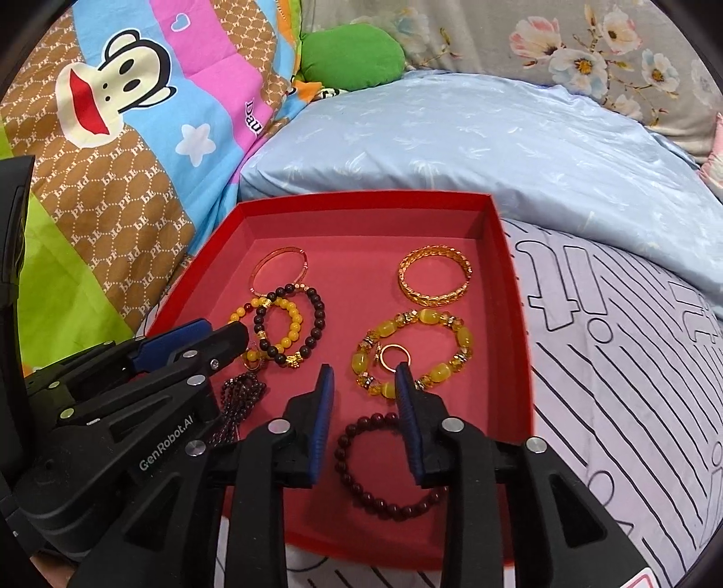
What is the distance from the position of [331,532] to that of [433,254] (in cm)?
21.5

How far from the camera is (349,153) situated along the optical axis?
307mm

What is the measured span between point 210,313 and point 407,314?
0.569 feet

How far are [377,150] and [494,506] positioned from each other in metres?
0.343

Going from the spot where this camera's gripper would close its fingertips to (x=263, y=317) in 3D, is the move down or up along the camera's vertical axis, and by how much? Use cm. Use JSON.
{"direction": "up", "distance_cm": 2.7}

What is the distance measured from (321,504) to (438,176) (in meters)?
0.294

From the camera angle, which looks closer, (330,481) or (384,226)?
(330,481)

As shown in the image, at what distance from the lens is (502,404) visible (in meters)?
0.133

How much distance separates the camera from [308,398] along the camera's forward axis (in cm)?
9.6

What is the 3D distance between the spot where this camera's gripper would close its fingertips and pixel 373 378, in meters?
0.037

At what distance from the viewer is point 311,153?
33.3cm

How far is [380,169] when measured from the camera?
28.0 cm

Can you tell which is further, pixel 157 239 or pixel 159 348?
pixel 157 239

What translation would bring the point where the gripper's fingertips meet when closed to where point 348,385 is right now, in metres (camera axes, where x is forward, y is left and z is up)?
(0.042, 0.010, -0.014)

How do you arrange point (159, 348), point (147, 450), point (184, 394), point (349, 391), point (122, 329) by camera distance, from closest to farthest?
point (147, 450) → point (184, 394) → point (159, 348) → point (349, 391) → point (122, 329)

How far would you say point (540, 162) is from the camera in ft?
0.855

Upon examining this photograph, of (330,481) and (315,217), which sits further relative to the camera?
(315,217)

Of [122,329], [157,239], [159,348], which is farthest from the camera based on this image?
[157,239]

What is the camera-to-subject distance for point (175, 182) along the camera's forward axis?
0.851 ft

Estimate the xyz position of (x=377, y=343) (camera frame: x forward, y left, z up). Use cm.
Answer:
(18.5, -1.0, -2.6)

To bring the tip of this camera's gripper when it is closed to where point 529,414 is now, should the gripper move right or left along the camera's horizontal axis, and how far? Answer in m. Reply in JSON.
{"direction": "right", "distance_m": 0.069}

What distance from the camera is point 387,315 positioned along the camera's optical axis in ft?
0.656

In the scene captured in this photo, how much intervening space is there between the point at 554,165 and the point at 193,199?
0.455m

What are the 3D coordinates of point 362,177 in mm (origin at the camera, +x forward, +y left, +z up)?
(288, 0, 140)

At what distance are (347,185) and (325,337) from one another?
191mm

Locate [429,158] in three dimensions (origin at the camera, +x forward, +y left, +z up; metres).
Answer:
(0.275, -0.075, 0.162)

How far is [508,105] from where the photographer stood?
43.6 cm
